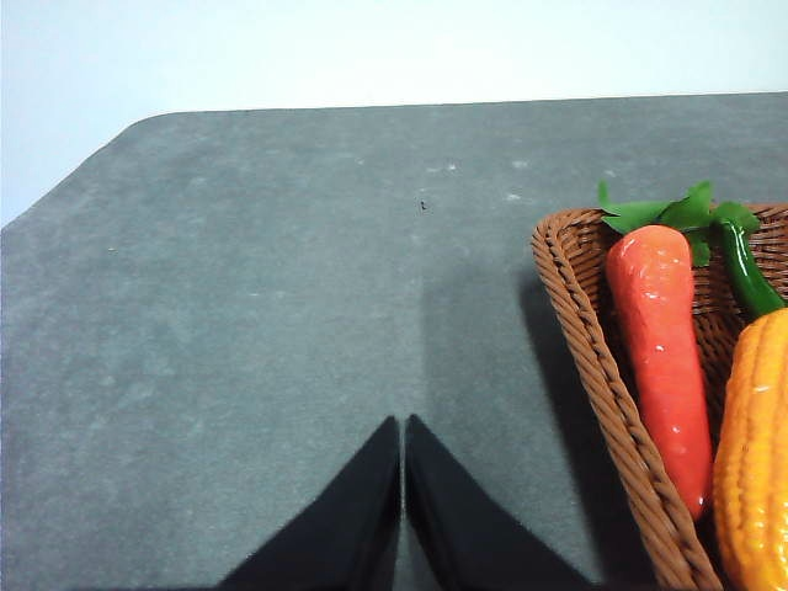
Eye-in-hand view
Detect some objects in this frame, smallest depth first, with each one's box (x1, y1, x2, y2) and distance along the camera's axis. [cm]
yellow corn cob: [713, 308, 788, 591], 18.5 cm
red chili pepper: [606, 225, 713, 520], 26.7 cm
green chili pepper: [714, 215, 786, 321], 28.3 cm
green leaf: [712, 202, 760, 235], 30.2 cm
green leaf: [659, 181, 712, 231], 30.4 cm
green leaf: [597, 181, 671, 234], 30.5 cm
green leaf: [685, 229, 710, 267], 30.9 cm
brown wicker basket: [532, 203, 788, 590], 30.9 cm

